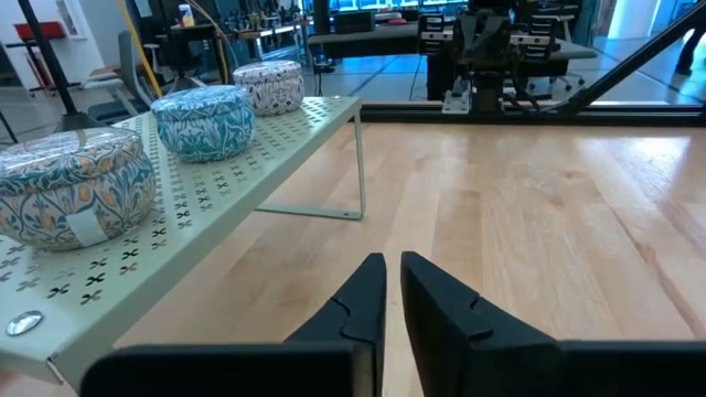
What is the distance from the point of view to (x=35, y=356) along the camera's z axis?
10.3cm

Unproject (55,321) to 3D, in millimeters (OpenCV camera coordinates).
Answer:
(-96, 38, 113)

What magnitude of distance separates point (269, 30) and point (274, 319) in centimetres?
501.8

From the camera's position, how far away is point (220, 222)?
168mm

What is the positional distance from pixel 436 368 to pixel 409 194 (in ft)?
1.27

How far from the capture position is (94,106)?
9.740ft

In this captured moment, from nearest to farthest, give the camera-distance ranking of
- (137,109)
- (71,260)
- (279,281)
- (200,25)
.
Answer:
(71,260) < (279,281) < (137,109) < (200,25)

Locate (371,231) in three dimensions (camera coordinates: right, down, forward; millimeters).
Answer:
(17, 32, 390)

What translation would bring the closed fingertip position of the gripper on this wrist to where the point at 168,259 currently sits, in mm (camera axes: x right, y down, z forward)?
(-84, 4, 31)

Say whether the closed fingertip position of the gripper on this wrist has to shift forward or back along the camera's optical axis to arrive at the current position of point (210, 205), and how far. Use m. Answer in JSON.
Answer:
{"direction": "forward", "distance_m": 0.067}

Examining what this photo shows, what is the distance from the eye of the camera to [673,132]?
575 millimetres

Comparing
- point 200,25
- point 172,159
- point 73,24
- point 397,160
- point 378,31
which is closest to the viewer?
point 172,159

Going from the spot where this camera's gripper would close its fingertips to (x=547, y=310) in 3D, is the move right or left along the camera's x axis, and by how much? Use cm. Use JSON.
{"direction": "right", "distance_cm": 13.9}

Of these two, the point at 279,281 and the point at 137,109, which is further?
the point at 137,109

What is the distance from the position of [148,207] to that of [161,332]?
0.16m

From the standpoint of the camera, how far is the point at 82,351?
11.1cm

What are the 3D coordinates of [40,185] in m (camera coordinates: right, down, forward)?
(-0.116, -0.006, 0.130)

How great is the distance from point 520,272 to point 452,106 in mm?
473

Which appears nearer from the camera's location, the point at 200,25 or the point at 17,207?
the point at 17,207

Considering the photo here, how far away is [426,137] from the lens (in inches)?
25.09

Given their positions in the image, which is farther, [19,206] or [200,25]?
[200,25]

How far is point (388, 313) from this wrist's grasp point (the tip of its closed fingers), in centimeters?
18.8

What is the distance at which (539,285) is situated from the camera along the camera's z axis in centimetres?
29.9

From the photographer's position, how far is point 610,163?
494 mm

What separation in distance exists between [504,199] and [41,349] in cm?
42.7

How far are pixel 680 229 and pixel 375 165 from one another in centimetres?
36.1

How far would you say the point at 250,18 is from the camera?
4395 mm
